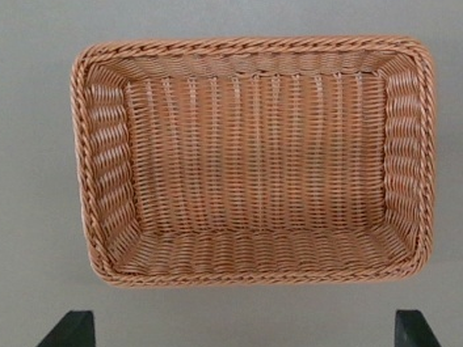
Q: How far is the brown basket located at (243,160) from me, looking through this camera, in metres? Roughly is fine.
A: 0.54 m
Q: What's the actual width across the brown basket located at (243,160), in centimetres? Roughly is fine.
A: 24 cm
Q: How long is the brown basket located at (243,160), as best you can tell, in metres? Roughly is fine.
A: 0.34 m
